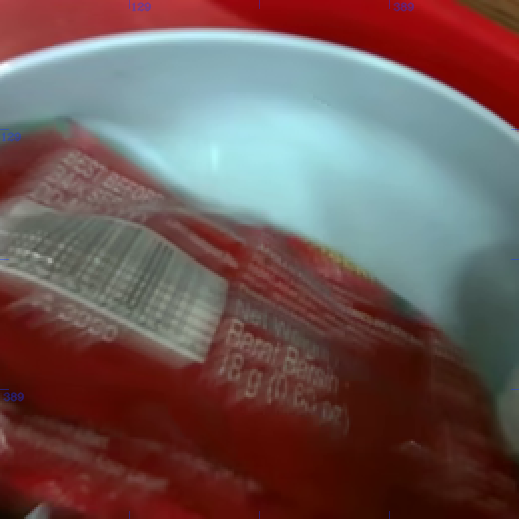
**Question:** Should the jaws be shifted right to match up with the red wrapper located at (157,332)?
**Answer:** no

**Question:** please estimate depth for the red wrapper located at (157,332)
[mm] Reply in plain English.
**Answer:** That's 69 mm.

